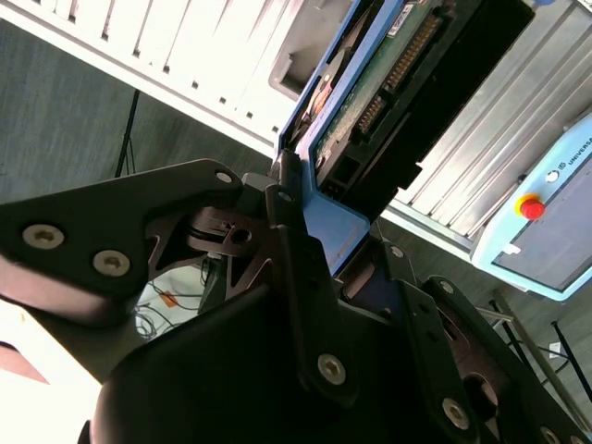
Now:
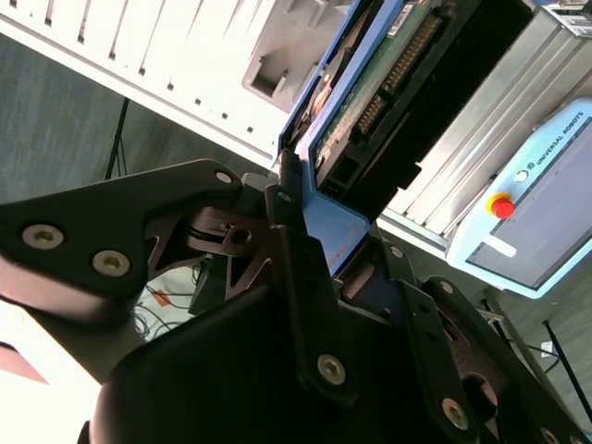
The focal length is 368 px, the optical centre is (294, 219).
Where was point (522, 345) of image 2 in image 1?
[532, 346]
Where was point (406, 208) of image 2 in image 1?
[431, 208]
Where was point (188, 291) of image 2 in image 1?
[196, 293]
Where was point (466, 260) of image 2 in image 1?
[492, 262]
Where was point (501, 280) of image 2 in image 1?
[526, 282]
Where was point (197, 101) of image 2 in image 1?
[222, 99]
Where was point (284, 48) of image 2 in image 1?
[313, 46]
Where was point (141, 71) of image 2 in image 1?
[166, 69]
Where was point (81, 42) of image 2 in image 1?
[105, 39]
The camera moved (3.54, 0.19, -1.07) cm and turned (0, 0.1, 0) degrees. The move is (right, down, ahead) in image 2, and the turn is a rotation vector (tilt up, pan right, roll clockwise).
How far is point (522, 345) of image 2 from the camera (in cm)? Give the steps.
In image 1: (532, 346)
Lens distortion: small
Without the rotation = (532, 346) rotated by (0, -0.1, 0) degrees = (531, 346)
Parallax in x = 531 − 522 = 9 px, too small to triangulate
Estimated depth ≈ 158.6 cm
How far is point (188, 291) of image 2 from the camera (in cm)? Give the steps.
In image 1: (196, 293)
Lens distortion: small
Without the rotation = (196, 293) rotated by (0, -0.1, 0) degrees = (195, 293)
Parallax in x = 195 − 188 = 7 px, too small to triangulate
Estimated depth ≈ 157.3 cm
